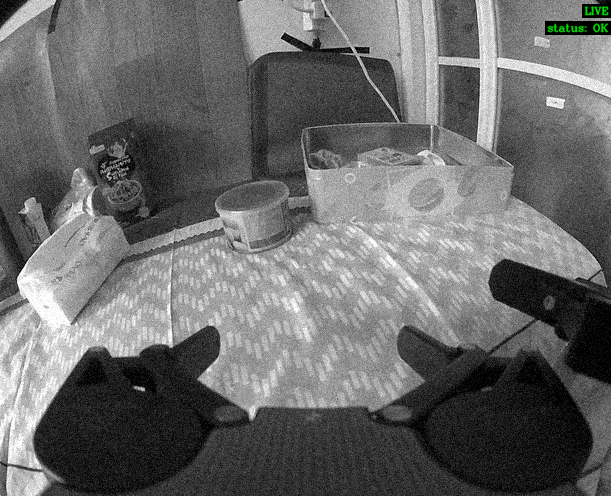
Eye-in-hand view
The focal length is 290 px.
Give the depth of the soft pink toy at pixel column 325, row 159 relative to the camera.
Around 41.2cm.
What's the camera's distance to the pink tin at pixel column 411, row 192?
Its depth is about 32.8cm.
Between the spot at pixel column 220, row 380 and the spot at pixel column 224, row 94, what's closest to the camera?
The closer one is the spot at pixel column 220, row 380.
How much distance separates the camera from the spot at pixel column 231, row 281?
Approximately 27.3cm.
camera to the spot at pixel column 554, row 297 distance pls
Roughly 7.3cm.
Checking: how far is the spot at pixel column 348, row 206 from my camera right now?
The camera is 33.7cm from the spot at pixel column 348, row 206.
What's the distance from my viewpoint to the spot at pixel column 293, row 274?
Estimated at 27.2cm.
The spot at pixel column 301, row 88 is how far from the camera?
It's about 52.3cm away.
